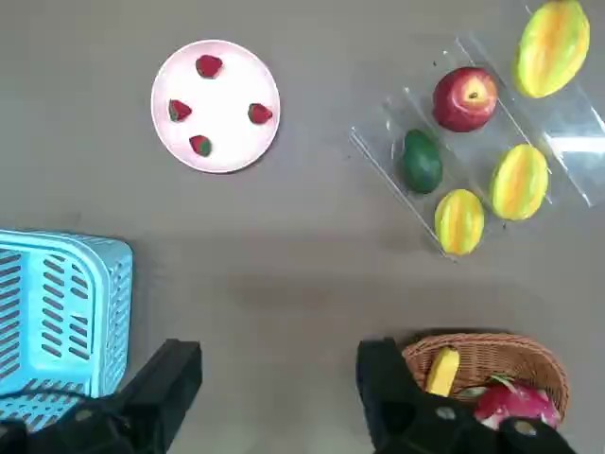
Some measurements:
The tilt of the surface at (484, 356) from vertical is 79 degrees.
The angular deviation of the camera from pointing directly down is 10 degrees.
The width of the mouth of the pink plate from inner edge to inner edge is 182 millimetres.
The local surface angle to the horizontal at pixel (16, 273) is 85 degrees.
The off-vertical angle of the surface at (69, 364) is 74 degrees.
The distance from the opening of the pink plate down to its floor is 13 millimetres.
